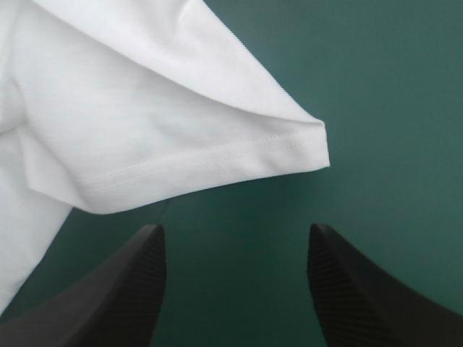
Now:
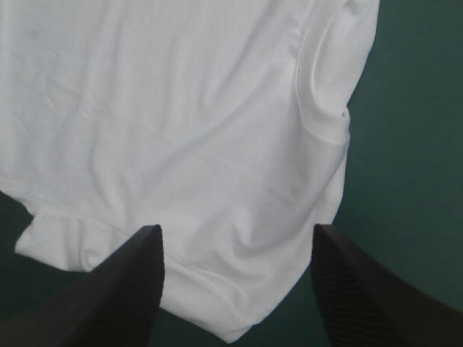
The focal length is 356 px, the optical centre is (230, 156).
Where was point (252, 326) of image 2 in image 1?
out of view
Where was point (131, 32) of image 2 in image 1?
out of view
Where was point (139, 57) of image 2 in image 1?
out of view
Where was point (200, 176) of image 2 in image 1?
out of view
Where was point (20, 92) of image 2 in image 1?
out of view
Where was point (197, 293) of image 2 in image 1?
out of view
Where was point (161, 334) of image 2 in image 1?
out of view
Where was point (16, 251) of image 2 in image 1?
out of view
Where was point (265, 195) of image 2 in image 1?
out of view
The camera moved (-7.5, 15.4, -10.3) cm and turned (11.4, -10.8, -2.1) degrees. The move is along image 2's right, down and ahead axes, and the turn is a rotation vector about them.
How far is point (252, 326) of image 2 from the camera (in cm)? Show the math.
Match in image 1: out of view, so can't triangulate
Estimated depth ~ 29.7 cm
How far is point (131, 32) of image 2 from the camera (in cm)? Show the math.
Match in image 1: out of view, so can't triangulate
Estimated depth ~ 33.5 cm
